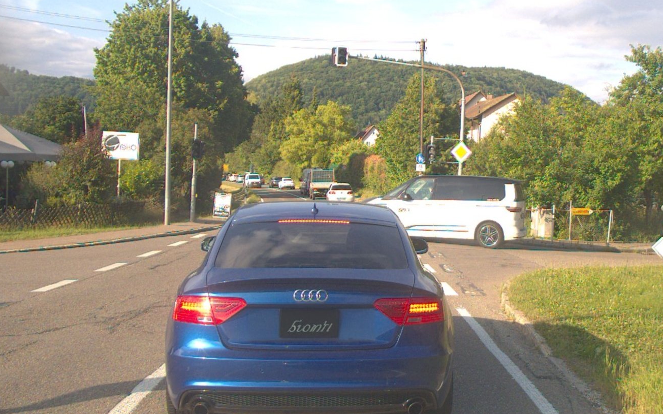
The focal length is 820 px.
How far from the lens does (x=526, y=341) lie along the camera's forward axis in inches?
327

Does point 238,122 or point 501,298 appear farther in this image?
point 238,122

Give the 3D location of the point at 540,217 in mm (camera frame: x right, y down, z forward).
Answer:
(7240, 350, 27989)

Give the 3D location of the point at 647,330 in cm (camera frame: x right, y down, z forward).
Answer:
(329, 123, 837)

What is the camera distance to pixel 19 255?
20.0m

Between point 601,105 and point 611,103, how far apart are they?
0.72 m

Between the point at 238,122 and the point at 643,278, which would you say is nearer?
the point at 643,278

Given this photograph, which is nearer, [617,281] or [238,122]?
[617,281]

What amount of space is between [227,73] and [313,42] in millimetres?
23761

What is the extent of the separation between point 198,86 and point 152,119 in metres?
14.5

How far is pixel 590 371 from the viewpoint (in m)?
6.88

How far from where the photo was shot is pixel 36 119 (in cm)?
4971

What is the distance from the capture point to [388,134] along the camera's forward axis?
5508 centimetres

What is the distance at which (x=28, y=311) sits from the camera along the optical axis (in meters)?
10.6

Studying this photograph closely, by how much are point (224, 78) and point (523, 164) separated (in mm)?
47127

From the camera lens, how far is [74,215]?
91.6ft

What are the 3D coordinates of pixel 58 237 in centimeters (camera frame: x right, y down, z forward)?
(-735, 79, 2278)

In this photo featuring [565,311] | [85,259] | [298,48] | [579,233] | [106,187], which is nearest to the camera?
[565,311]

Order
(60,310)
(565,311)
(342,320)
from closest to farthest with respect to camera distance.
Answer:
(342,320) < (565,311) < (60,310)

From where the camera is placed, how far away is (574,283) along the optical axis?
1231 cm

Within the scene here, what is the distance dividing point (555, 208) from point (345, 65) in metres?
9.89

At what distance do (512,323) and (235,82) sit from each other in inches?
2571

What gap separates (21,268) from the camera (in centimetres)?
1668
